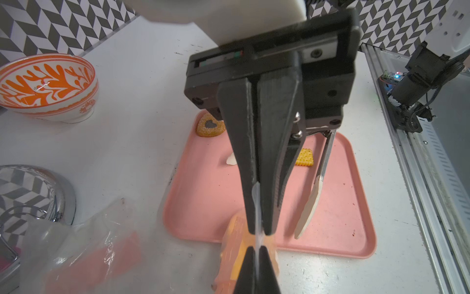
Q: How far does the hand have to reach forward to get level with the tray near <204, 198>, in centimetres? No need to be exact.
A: 13
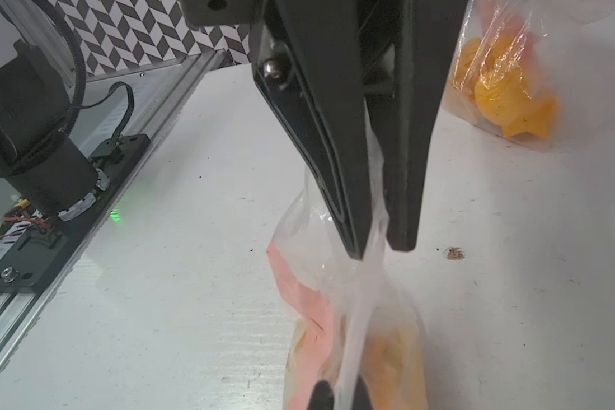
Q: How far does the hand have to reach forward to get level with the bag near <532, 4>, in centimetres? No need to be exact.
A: 24
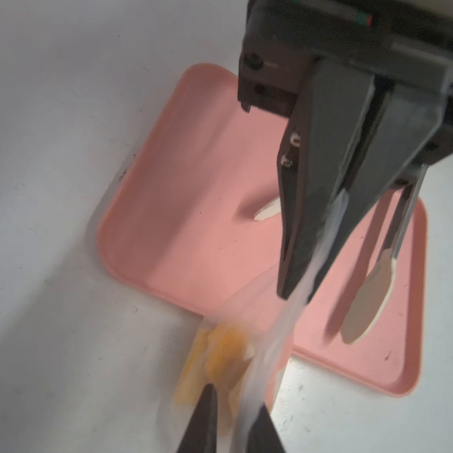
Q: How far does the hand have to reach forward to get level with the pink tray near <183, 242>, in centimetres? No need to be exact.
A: 13
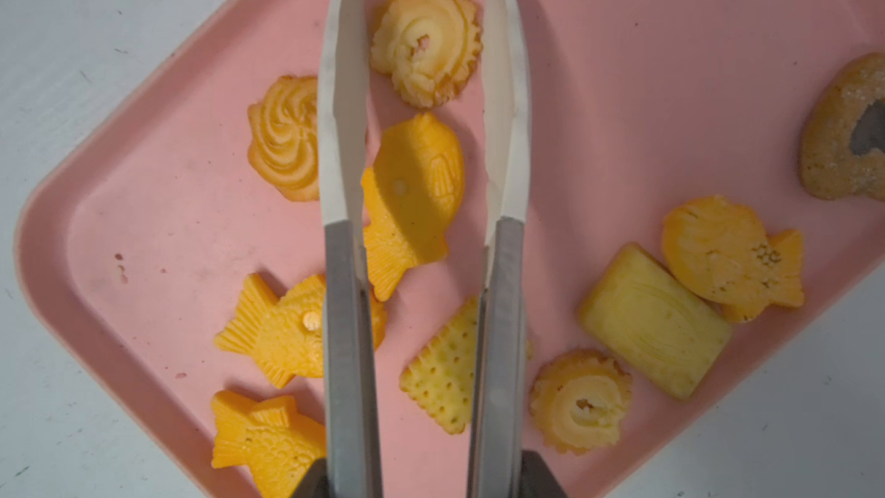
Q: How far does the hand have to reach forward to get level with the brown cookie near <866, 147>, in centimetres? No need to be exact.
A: 10
